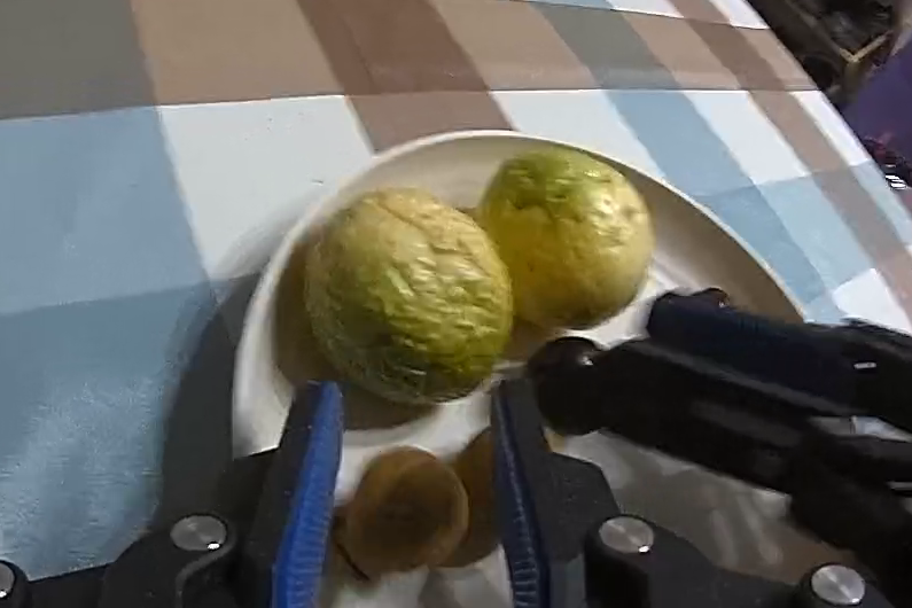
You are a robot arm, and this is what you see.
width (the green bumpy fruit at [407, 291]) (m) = 0.050
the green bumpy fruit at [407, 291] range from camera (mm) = 163
